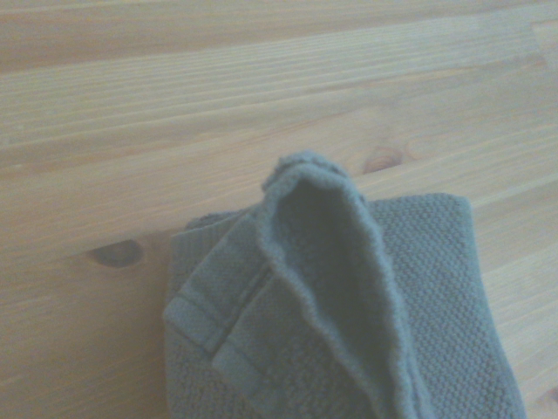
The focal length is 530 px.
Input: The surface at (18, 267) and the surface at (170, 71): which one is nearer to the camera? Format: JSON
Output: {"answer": "surface at (18, 267)"}
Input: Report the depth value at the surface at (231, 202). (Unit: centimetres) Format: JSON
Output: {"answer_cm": 31.6}
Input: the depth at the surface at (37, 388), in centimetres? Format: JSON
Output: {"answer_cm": 25.4}
